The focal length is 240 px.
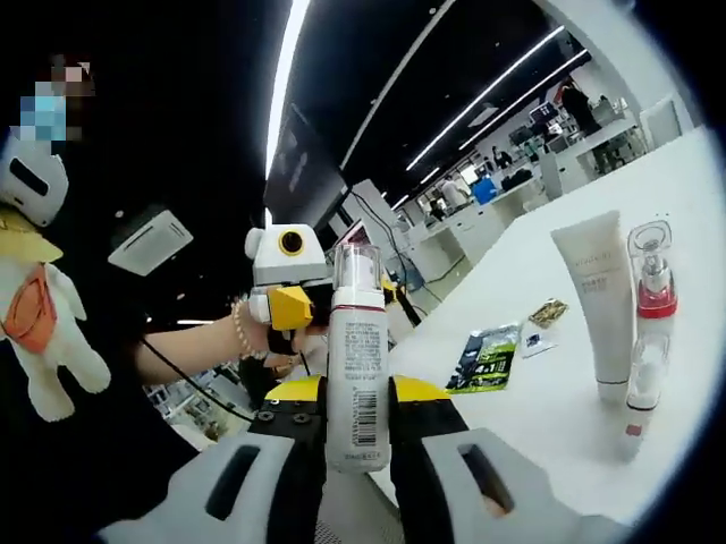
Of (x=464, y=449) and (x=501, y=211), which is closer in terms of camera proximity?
(x=464, y=449)

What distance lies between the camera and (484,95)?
3.533 m

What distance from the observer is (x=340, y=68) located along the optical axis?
6.326ft

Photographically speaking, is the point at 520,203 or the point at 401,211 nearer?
the point at 520,203

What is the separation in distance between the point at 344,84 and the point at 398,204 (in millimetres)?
3799

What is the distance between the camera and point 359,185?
16.942 ft

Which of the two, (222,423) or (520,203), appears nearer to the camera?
(520,203)

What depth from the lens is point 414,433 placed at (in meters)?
0.064

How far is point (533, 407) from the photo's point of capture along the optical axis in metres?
0.191

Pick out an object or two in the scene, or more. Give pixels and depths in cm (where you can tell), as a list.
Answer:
- pump bottle [359, 385]: 9.8 cm
- dropper bottle [649, 306]
- tube [598, 296]
- table [682, 217]

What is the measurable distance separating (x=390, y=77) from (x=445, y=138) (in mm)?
2975

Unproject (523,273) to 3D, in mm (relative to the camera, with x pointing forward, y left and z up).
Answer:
(507, -414, -2)

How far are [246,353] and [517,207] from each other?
3.032m

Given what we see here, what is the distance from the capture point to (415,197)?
5.668 meters

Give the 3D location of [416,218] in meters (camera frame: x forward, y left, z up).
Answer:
(5.711, -1.395, 1.354)

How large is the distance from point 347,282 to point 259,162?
3.162m

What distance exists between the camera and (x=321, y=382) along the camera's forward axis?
10.3 cm

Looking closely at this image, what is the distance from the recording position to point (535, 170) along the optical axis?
1899 millimetres
